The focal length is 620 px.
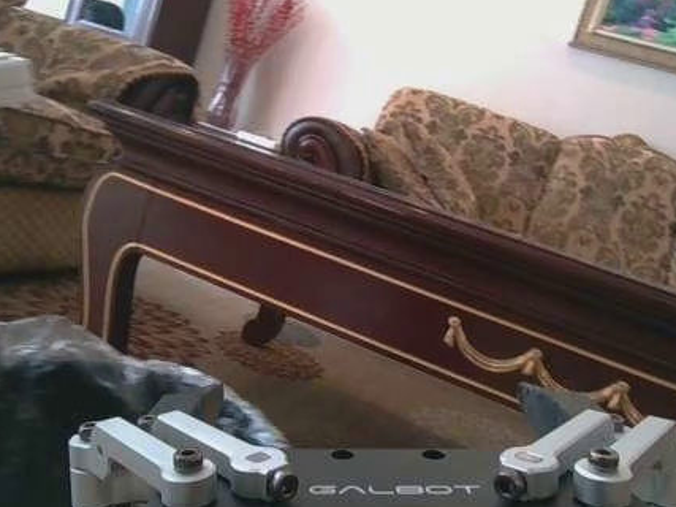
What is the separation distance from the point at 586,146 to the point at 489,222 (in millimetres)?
500

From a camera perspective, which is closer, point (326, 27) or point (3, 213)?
point (3, 213)

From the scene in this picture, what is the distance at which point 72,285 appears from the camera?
1603 millimetres

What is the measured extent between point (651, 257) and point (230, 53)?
207.1cm

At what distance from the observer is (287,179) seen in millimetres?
862

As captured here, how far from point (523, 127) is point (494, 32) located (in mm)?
553

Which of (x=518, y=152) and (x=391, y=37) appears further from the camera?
(x=391, y=37)

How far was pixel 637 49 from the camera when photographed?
260.4 centimetres

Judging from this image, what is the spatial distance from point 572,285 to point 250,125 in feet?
8.525

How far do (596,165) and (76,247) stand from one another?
6.237ft

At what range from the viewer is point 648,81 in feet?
8.527

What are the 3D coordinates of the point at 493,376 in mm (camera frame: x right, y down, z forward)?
(204, 162, 814)

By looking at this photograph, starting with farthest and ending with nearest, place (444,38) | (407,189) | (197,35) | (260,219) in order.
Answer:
(197,35) → (444,38) → (407,189) → (260,219)

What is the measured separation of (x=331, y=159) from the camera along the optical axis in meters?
2.076

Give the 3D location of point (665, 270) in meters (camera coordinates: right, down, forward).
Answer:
(1.231, 0.063, 2.304)

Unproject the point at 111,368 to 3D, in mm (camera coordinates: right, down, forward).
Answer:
(-144, 73, 396)

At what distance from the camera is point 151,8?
9.370 feet

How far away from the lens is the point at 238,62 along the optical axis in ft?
9.792

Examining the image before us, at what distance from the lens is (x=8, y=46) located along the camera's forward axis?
1715mm

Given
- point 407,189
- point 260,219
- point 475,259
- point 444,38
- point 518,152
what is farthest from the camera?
point 444,38

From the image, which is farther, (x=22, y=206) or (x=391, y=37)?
(x=391, y=37)

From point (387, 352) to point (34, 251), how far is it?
1.043 metres

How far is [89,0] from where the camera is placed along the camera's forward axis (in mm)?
3034
